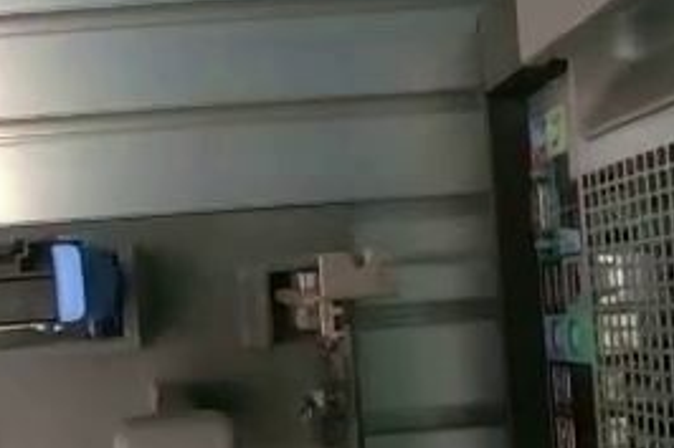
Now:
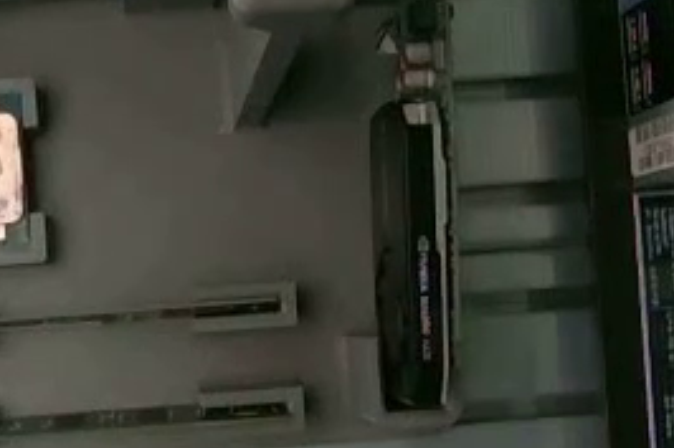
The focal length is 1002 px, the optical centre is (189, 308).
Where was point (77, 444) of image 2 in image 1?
out of view
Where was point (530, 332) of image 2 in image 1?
out of view
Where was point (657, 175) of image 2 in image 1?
out of view
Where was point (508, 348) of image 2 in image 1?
out of view
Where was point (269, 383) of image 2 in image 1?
out of view
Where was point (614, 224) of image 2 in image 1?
out of view
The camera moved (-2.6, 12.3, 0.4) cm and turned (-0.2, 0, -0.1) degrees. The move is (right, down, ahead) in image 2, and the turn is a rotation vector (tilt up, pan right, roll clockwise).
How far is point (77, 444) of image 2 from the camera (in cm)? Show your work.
Match in image 1: out of view, so can't triangulate
Depth by eye ≈ 36.2 cm
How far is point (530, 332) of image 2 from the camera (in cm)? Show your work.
Match in image 1: out of view, so can't triangulate
Depth by eye ≈ 37.2 cm
